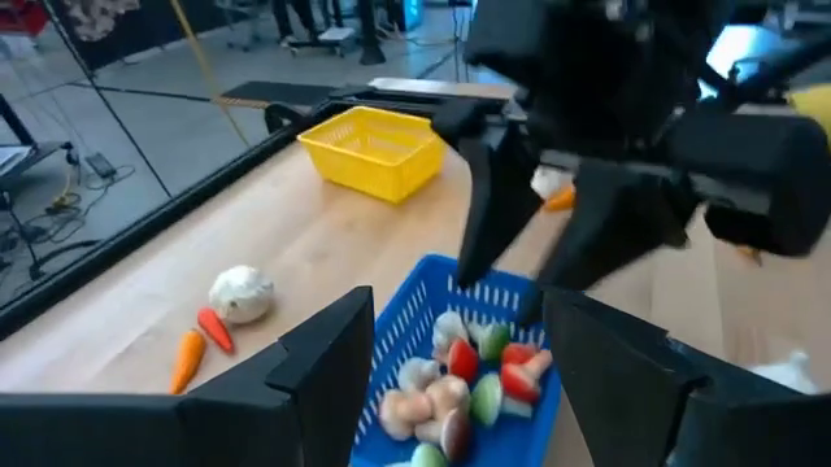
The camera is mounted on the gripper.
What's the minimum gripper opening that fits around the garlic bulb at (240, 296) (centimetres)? About 4.5 centimetres.
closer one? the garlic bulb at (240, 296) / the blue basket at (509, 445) The blue basket.
